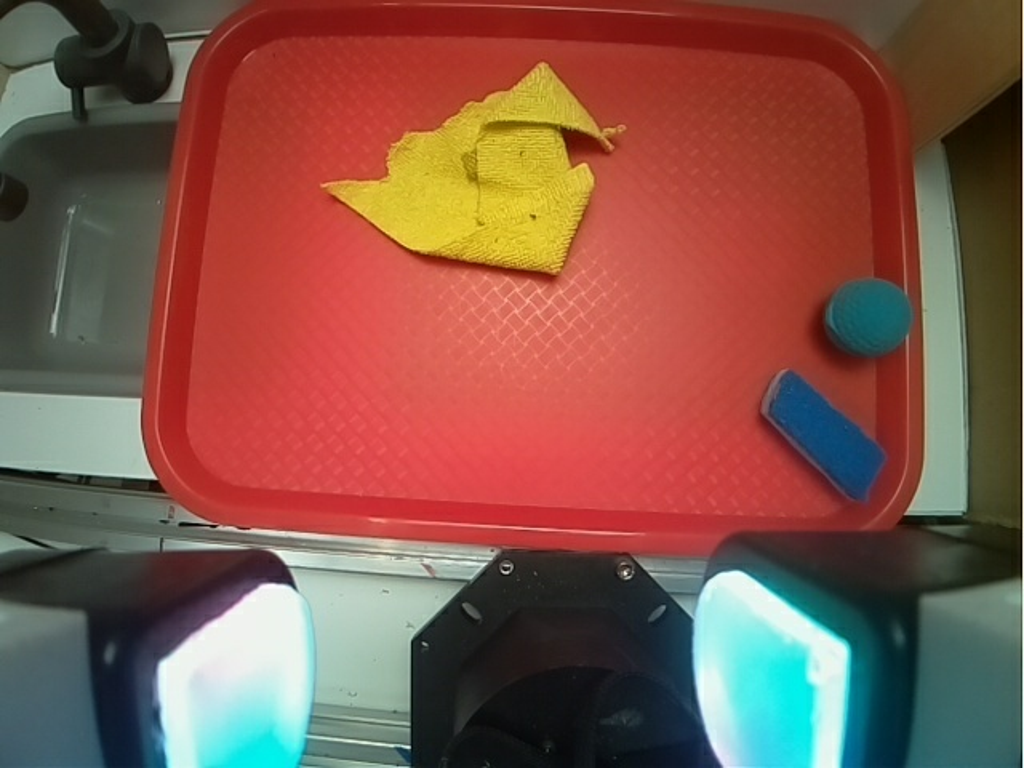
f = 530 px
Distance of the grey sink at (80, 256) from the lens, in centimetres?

30.4 cm

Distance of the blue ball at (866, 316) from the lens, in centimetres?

25.0 cm

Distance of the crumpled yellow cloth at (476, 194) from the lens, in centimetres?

28.4 cm

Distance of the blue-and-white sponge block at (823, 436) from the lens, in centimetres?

25.9 cm

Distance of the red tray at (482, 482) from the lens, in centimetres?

27.7 cm

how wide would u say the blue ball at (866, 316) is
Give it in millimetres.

42 mm

